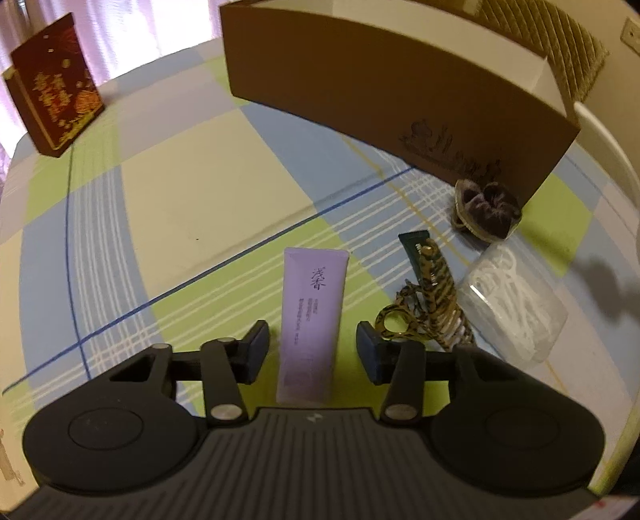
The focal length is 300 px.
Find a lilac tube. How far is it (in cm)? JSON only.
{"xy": [314, 273], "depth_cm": 19.3}
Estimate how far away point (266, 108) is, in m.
0.301
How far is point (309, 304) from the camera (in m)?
0.177
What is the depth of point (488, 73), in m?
0.152
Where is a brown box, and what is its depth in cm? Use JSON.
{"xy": [412, 78], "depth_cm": 19.2}
